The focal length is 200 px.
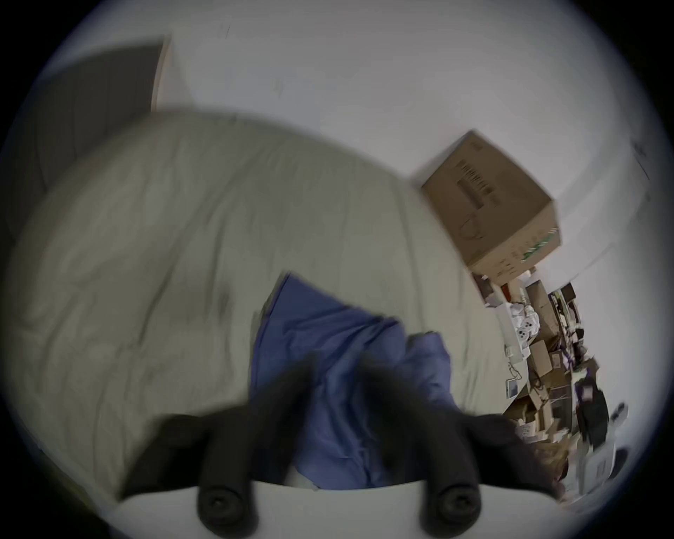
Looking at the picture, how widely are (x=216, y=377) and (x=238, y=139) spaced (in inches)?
21.27

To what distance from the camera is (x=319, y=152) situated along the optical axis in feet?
1.870

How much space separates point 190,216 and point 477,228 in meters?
0.957

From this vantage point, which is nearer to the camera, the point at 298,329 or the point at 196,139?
the point at 298,329

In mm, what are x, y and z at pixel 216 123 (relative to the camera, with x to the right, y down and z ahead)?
(-355, -434, 410)

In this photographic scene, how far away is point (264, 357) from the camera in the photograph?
0.217 m

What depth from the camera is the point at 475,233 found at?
28.19 inches

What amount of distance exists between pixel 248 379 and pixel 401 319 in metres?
0.296

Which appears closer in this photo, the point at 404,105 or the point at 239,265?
the point at 239,265

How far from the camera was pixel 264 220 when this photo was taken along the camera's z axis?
326 millimetres

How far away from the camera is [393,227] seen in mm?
539

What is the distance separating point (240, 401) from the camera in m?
0.177

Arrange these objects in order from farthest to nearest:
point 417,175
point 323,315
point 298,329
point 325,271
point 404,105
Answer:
point 417,175, point 404,105, point 325,271, point 323,315, point 298,329

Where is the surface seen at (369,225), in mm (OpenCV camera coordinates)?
(79, -112, 480)

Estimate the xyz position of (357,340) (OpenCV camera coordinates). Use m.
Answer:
(0.030, 0.101, 0.278)

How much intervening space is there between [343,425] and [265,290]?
21.1 centimetres

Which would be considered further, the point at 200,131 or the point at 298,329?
the point at 200,131

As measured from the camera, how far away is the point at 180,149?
302 mm

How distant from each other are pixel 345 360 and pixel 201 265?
236mm

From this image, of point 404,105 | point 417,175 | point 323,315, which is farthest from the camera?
point 417,175

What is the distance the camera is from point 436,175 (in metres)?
0.938

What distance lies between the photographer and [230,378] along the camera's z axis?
18.6 cm

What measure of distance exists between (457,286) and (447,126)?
32.55 inches
